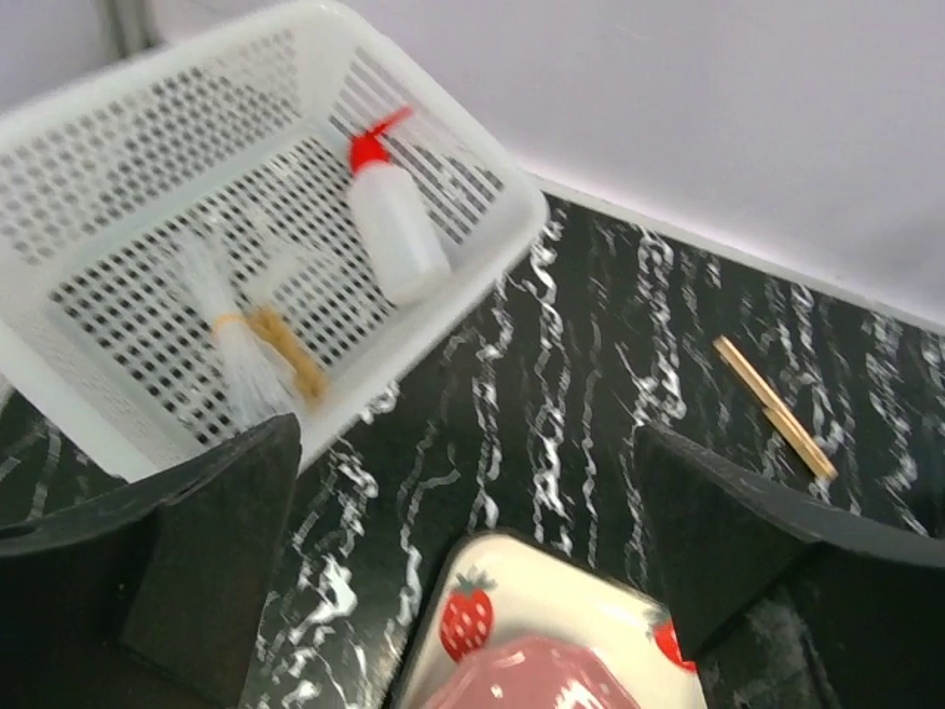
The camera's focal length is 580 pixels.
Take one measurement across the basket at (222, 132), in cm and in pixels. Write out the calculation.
Actual size ≈ 26.6 cm
Edge pixels: (77, 85), (381, 389)
Size in the image = √((381 − 77)² + (389 − 85)²) = 430 px
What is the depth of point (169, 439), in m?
0.38
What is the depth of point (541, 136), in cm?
57.2
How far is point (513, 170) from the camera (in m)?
0.46
